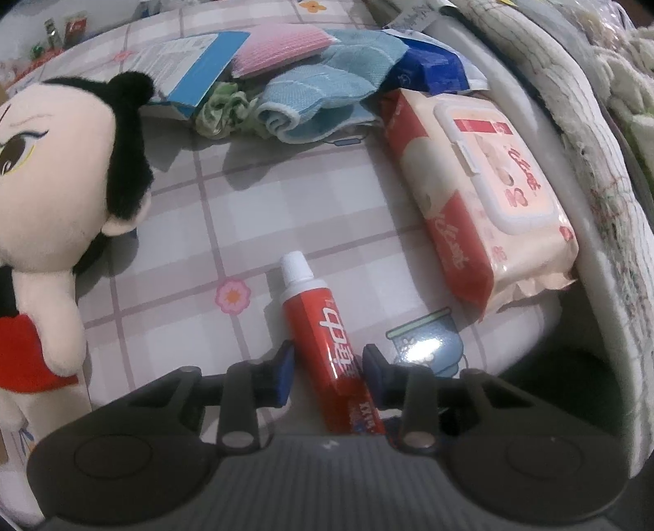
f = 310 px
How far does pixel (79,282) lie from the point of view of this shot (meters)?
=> Looks like 0.153 m.
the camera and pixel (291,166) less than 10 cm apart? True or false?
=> false
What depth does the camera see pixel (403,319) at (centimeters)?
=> Around 18.3 cm.
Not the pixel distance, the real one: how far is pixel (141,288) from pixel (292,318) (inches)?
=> I get 3.9 in.
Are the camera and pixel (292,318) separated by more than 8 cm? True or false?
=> true
